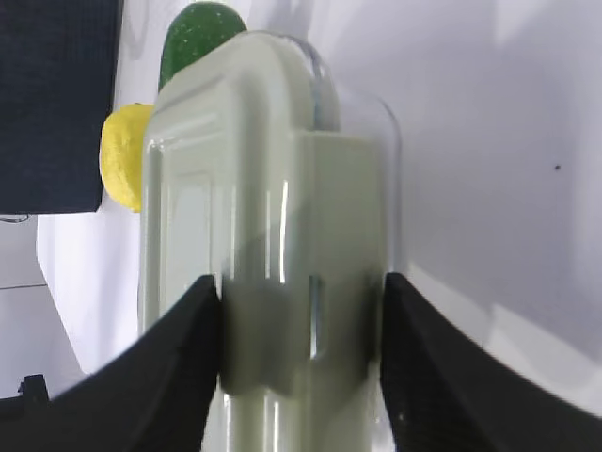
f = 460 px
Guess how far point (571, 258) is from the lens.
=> Approximately 10.6 cm.
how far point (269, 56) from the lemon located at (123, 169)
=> I get 19.6 cm.
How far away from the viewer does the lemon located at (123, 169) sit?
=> That's 27.6 cm.
